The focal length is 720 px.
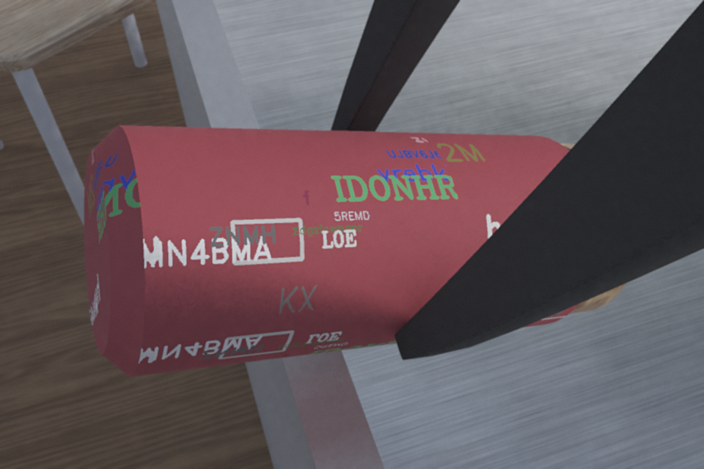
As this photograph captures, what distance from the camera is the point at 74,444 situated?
1137mm

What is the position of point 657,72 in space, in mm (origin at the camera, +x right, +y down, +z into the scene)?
(45, -24, 105)

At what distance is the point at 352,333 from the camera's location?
18.0 centimetres

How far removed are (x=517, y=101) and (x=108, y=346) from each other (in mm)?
421

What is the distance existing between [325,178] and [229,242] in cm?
2.9

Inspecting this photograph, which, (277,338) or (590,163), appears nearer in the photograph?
(590,163)

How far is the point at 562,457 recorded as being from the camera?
0.362 meters

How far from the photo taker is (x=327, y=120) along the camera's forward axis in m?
0.509

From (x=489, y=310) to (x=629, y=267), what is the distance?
0.121 ft

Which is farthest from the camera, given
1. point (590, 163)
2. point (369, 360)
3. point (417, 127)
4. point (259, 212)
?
point (417, 127)

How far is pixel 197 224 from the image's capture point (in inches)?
6.00

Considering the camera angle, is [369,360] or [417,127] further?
[417,127]

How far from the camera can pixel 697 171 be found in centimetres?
10.0

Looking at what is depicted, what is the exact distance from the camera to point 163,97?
1.634 metres

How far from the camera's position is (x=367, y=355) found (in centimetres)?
39.6

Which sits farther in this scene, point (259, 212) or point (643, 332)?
point (643, 332)

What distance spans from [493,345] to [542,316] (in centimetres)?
26.0

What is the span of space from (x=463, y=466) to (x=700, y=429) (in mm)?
127

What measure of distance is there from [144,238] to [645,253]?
96 millimetres

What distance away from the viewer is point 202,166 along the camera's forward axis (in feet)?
0.521

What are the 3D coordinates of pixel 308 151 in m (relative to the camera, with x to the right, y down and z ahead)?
(-0.011, -0.020, 0.174)

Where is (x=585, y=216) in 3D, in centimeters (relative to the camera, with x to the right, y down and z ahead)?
(4.0, -0.3, 12.2)

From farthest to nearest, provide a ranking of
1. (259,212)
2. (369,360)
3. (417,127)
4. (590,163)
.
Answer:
1. (417,127)
2. (369,360)
3. (259,212)
4. (590,163)
